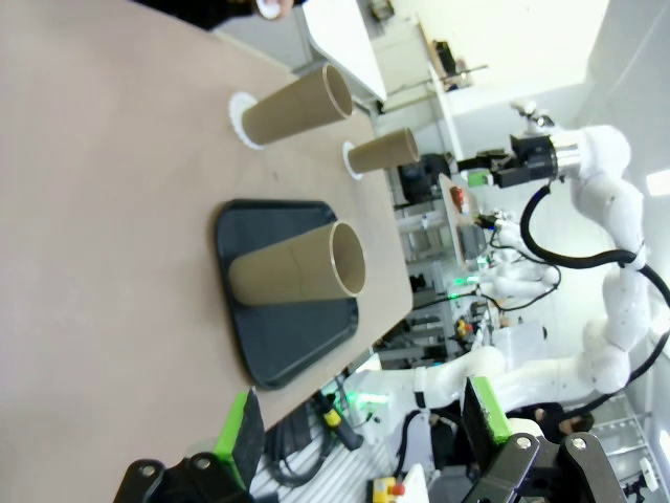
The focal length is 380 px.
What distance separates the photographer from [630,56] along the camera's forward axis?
2104 millimetres

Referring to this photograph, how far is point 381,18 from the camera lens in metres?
4.965

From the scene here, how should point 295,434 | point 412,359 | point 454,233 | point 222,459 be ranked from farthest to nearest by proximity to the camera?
1. point 412,359
2. point 454,233
3. point 295,434
4. point 222,459

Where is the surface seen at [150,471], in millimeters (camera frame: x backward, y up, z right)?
(-82, -57, -50)

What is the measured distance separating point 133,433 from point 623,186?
79.4 centimetres

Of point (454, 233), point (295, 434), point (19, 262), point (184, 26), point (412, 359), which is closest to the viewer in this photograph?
point (19, 262)

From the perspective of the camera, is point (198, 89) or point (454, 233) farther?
point (454, 233)

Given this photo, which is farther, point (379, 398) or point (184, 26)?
point (379, 398)

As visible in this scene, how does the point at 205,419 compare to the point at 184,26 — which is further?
the point at 184,26

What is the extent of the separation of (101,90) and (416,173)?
3.355 meters

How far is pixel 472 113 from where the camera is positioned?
11.857ft

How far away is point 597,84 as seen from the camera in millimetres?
3005

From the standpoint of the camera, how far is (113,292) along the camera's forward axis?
32.4 centimetres

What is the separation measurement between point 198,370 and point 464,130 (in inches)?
168.82

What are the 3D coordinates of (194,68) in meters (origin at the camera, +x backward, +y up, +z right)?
(-0.474, 0.269, -0.202)

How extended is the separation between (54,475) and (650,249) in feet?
13.952

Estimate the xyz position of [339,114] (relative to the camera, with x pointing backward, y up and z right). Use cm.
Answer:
(-49.9, 19.5, 0.6)

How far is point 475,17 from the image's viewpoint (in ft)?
13.548

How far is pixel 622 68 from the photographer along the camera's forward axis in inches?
92.57

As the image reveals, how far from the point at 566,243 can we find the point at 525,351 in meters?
2.752

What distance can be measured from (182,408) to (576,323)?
5065mm

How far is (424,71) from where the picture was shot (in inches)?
154.29

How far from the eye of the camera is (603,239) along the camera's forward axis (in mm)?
3955
